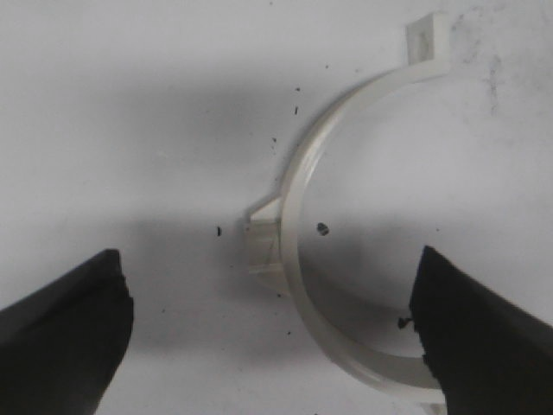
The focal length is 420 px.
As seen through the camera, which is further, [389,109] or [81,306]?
[389,109]

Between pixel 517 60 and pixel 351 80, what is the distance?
6.4 cm

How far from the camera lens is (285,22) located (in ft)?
0.50

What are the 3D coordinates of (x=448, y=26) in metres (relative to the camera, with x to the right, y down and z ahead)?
(0.063, -0.060, 0.158)

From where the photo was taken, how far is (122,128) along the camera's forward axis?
15.1 centimetres

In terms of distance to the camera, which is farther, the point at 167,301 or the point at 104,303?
the point at 167,301

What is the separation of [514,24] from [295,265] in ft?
0.40

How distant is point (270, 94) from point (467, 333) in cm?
10.2

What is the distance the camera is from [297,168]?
148mm

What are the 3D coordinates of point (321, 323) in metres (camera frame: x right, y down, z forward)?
(0.016, 0.048, 0.151)

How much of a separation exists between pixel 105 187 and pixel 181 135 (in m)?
0.03

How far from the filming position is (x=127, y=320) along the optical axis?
0.341ft

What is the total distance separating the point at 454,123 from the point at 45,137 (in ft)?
0.49

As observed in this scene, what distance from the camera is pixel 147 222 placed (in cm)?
15.5

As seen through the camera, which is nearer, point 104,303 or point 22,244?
point 104,303

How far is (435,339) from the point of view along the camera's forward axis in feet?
0.32

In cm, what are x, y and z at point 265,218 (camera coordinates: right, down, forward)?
(-0.4, 1.1, 15.5)

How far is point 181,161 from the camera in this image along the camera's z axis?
15.4cm

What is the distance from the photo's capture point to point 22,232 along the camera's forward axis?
0.15 m

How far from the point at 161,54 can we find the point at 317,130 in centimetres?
6.1

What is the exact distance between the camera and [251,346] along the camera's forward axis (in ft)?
0.53
